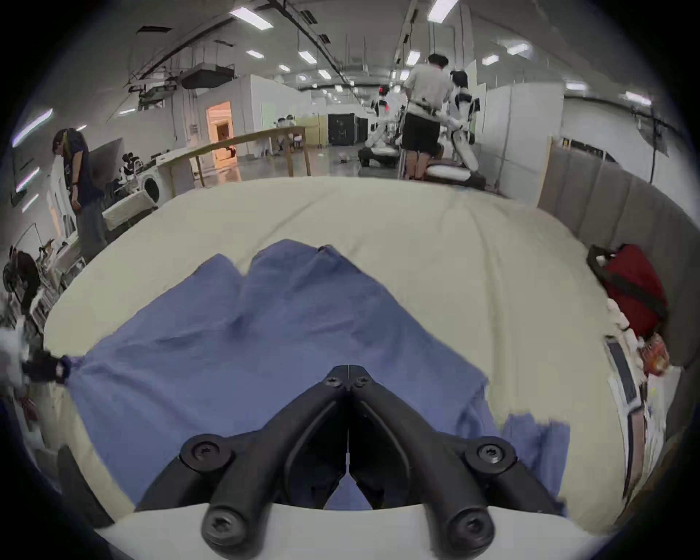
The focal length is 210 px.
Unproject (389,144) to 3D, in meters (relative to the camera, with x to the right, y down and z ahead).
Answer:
(0.685, -2.382, 3.100)

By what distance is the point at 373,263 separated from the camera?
1.048ft

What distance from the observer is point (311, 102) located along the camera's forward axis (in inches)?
208.79

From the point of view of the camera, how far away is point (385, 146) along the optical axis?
3078 millimetres

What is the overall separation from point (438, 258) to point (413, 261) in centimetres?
4.9

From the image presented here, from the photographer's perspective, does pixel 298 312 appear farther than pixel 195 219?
No

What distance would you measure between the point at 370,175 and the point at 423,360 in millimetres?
3118

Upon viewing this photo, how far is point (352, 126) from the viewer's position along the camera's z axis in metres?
5.939

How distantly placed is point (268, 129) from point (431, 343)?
1.841 meters

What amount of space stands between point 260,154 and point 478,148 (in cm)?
602.7

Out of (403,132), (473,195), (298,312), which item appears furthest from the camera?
(403,132)

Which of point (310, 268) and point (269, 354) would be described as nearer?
point (269, 354)

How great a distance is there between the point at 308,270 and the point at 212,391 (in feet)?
0.633

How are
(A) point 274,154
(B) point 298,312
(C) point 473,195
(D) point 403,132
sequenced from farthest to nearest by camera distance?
1. (A) point 274,154
2. (D) point 403,132
3. (C) point 473,195
4. (B) point 298,312

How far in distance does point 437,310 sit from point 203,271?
362 mm

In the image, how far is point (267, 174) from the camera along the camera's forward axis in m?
3.538

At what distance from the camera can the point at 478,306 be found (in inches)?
9.59

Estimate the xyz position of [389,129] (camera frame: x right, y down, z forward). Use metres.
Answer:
(0.650, -2.492, 2.796)

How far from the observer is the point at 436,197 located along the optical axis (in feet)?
2.003

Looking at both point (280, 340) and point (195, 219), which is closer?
point (280, 340)

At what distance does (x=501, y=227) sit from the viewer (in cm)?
44.7

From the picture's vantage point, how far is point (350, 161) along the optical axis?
145.81 inches

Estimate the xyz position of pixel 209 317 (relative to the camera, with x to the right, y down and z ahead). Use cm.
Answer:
(-18.2, 4.8, 22.5)
